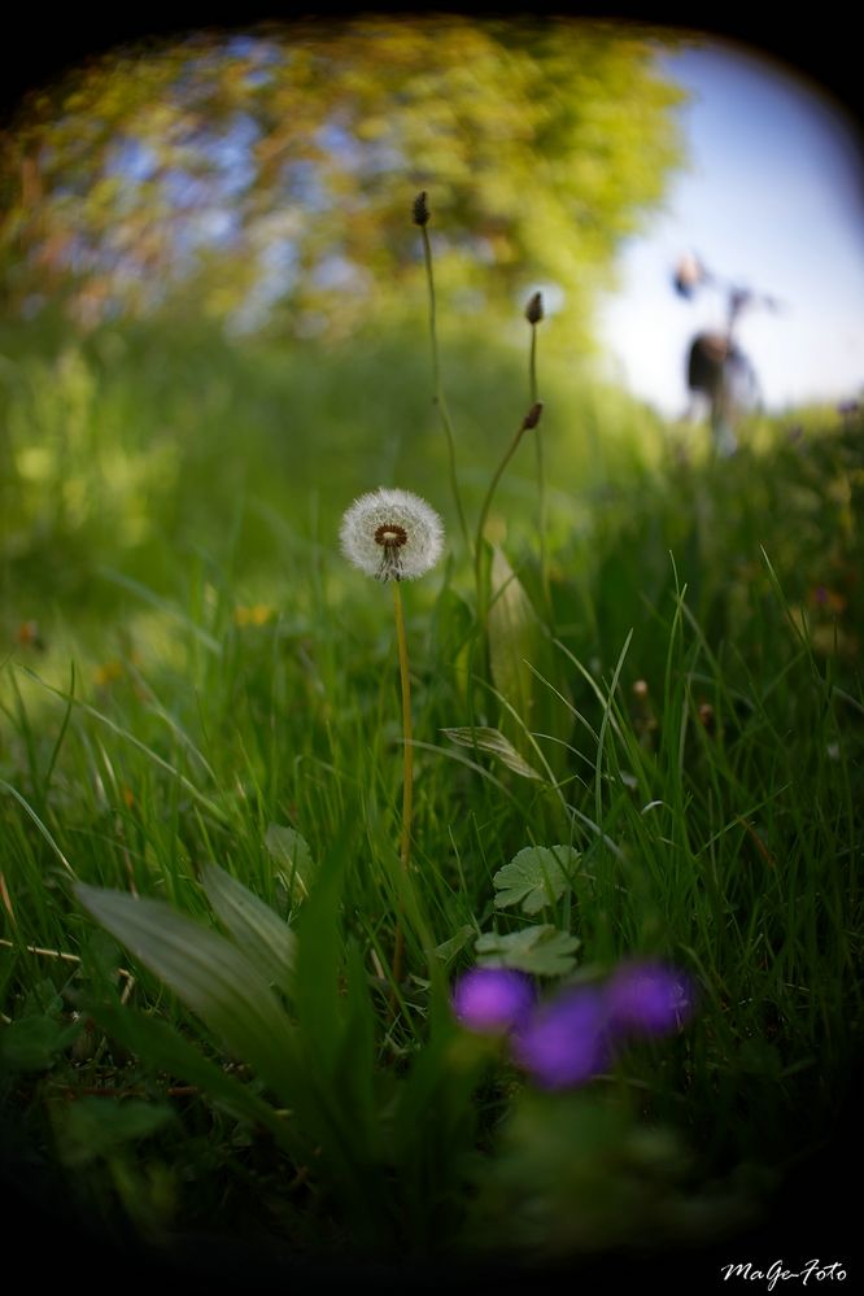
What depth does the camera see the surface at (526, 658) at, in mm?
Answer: Roughly 546 millimetres.
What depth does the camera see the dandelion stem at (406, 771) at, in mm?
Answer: Roughly 430 millimetres.
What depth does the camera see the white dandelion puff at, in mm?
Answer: Roughly 435 millimetres.
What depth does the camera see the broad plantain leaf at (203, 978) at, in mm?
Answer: Roughly 378 millimetres.
